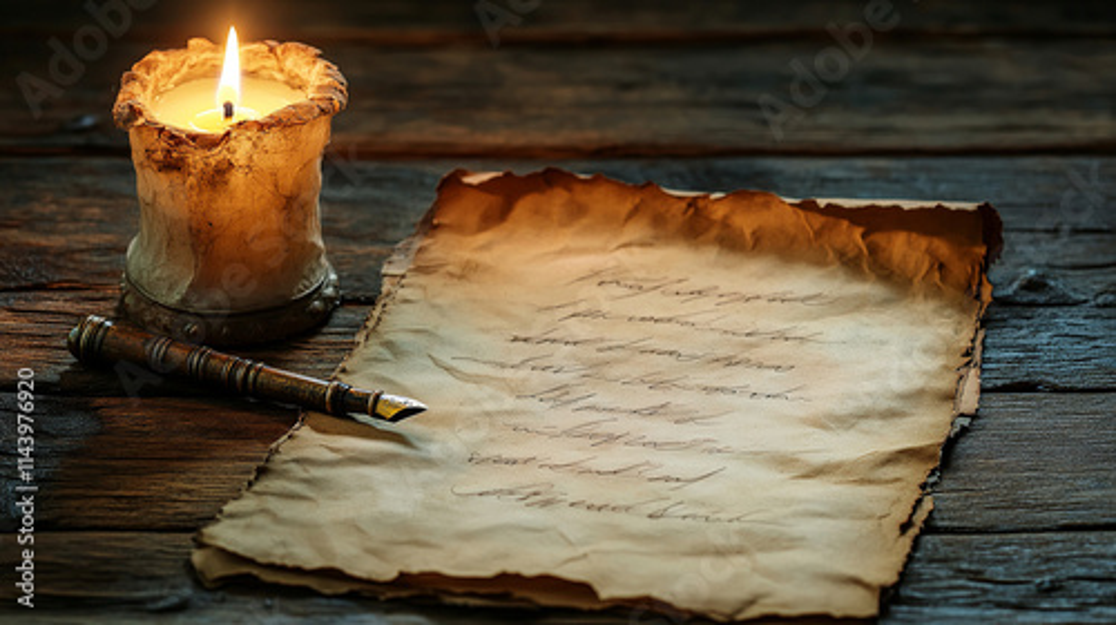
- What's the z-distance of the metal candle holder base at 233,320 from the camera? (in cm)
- 75.6 cm
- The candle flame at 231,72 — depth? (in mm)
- 757 mm
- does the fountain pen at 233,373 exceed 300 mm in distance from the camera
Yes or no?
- yes
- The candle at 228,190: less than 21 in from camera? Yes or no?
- no
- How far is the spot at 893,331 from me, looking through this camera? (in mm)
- 771 mm
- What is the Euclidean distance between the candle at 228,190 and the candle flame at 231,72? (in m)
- 0.053 m
